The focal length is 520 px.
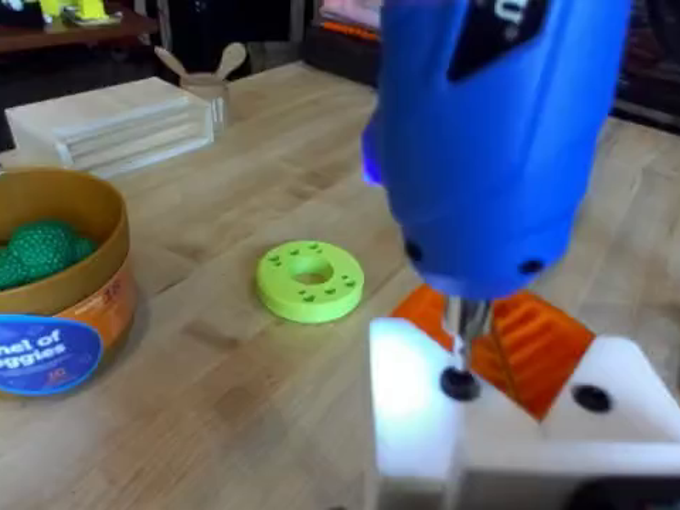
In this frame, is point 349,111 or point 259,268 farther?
point 349,111

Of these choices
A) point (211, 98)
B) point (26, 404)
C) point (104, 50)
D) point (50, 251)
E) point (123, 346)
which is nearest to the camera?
point (50, 251)

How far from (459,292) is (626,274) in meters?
0.423

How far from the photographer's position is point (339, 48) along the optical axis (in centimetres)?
85.7

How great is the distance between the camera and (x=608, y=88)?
4.58 inches

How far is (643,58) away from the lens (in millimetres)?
1551

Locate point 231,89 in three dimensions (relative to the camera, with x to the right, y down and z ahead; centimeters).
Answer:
(-16.6, -25.2, 79.4)

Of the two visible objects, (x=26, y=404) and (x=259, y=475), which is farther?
(x=26, y=404)

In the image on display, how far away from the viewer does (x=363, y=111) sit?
768 mm

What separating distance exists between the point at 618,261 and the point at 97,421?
473mm

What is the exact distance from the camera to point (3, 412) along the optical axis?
31.6cm

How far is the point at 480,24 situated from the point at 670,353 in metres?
0.401

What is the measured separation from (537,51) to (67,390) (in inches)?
13.34

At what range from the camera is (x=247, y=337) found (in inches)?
15.07

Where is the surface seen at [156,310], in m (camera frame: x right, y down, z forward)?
(-0.141, 0.043, 0.397)

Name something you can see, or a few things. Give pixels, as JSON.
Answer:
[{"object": "holder", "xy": [517, 425]}]

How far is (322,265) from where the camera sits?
0.435 metres

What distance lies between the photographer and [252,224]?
0.504 m
